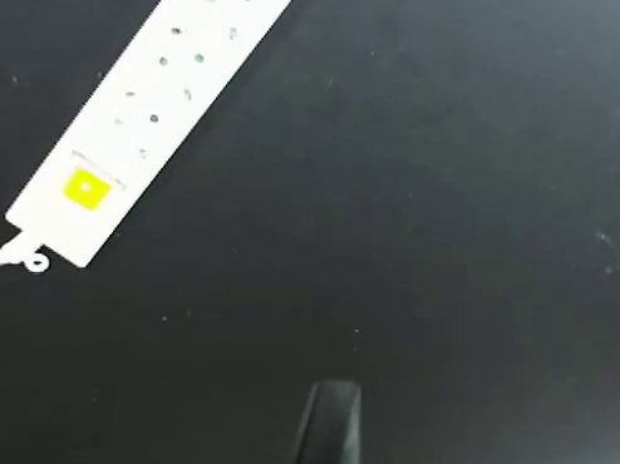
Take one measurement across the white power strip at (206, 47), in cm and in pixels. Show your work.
True size ≈ 5.1 cm
Endpoints: (156, 8), (236, 70)
Apparent size = √((236 − 156)² + (70 − 8)²) = 101 px
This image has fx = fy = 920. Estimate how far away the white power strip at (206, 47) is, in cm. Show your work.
Depth = focal length × true size ÷ apparent size = 920 × 5.1 ÷ 101 = 46.5 cm
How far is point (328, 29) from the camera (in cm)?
51.2
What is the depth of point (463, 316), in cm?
59.7
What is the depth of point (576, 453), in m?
0.657
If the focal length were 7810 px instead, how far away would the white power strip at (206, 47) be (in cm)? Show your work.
Depth = focal length × true size ÷ apparent size = 7810 × 5.1 ÷ 101 = 394.4 cm
